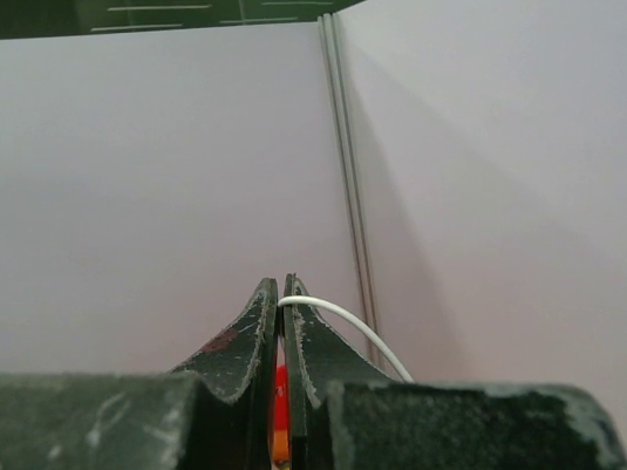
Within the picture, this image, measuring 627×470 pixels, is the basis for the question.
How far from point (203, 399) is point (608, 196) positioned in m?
0.761

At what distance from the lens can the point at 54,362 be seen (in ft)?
2.519

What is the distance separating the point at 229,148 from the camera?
0.912 metres

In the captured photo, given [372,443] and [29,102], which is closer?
[372,443]

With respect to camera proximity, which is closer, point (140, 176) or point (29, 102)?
point (29, 102)

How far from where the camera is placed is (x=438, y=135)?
2.842ft

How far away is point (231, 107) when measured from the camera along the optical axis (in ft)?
2.975

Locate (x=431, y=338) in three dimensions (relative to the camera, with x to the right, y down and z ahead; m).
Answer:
(0.261, 0.228, 1.031)

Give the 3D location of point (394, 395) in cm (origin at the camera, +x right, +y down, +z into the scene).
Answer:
(0.6, 1.2, 3.4)

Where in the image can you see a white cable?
(352, 319)

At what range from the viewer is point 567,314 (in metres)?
0.758

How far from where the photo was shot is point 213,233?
2.985 feet

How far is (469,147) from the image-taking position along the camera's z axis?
82.2 cm

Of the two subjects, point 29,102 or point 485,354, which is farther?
point 485,354

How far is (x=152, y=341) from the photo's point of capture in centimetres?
86.1

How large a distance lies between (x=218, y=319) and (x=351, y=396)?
0.937 meters

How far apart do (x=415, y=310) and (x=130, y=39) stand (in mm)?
803

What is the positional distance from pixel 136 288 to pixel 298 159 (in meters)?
0.428
